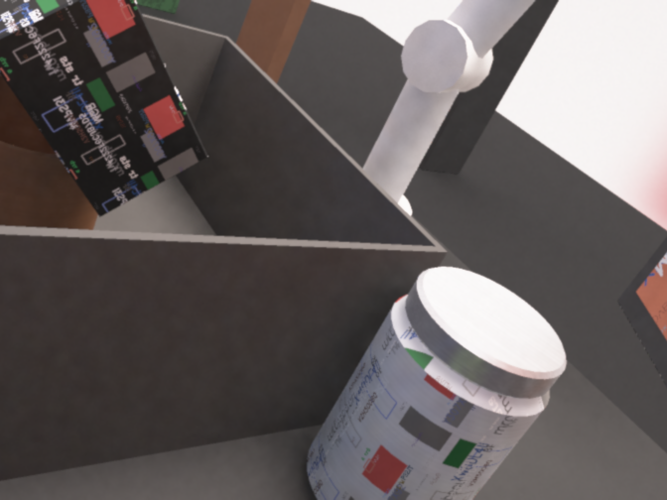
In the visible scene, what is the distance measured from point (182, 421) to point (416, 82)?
339 millimetres

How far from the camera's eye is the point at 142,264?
238mm

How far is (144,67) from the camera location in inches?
10.88

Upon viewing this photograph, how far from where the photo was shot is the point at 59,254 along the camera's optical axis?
21.7 cm

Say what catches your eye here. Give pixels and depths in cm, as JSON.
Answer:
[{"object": "jar", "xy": [438, 394], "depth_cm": 27.5}]

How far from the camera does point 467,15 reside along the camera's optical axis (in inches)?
20.34

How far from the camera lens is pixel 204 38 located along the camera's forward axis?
0.48m

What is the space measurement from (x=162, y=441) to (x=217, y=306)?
81 mm

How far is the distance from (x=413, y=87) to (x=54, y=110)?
1.121 ft

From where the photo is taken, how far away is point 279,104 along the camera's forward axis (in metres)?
0.44

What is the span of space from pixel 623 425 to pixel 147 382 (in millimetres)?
391

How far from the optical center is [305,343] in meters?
0.32

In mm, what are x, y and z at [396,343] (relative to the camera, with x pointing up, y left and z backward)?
(-40, -27, -289)

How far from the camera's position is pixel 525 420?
0.28 meters

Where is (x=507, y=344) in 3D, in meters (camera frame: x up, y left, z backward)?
(-0.039, -0.071, -0.281)
